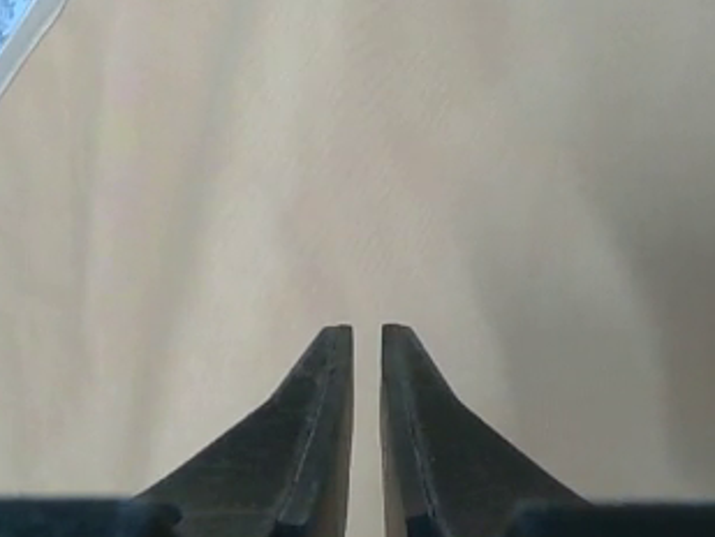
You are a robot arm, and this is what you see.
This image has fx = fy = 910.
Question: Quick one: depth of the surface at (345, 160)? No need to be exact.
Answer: Roughly 24 centimetres.

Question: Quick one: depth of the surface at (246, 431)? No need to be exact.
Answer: Roughly 10 centimetres.

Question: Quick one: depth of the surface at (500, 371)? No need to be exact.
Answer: Roughly 22 centimetres.

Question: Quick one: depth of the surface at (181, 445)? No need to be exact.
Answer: Roughly 29 centimetres.

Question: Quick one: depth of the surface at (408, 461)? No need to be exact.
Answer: Roughly 9 centimetres.

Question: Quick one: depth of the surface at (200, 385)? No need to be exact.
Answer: Roughly 28 centimetres.

